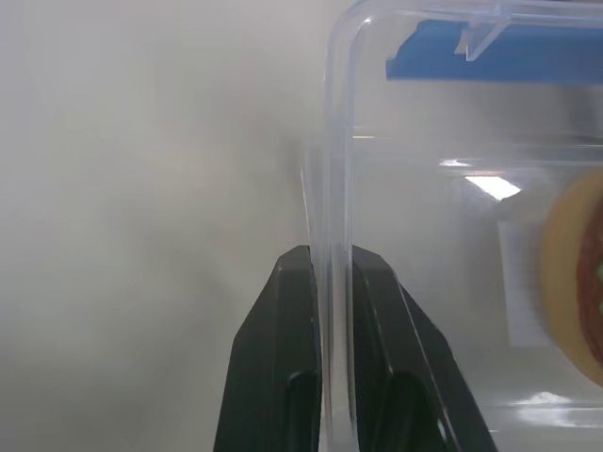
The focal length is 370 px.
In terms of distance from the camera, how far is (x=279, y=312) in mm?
68

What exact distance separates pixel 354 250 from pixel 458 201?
0.056 m

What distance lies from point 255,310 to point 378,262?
0.095 ft

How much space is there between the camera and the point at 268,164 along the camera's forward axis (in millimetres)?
129

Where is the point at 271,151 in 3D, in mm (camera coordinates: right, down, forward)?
(-10, -27, 130)

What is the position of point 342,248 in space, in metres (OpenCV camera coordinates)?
(0.010, 0.005, 0.091)

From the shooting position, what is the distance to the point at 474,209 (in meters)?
0.123

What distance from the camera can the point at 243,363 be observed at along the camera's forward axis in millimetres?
62

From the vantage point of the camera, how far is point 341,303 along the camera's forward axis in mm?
82

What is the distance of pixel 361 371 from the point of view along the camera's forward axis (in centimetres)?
7.1

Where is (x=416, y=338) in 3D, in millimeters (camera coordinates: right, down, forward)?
(20, 19, 64)

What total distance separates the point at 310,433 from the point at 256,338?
1.8 cm

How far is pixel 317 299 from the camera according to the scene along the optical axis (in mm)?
70

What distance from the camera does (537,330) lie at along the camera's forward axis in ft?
0.367

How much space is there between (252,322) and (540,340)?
94 millimetres

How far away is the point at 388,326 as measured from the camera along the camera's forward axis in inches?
2.57

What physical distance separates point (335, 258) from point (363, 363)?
0.090ft
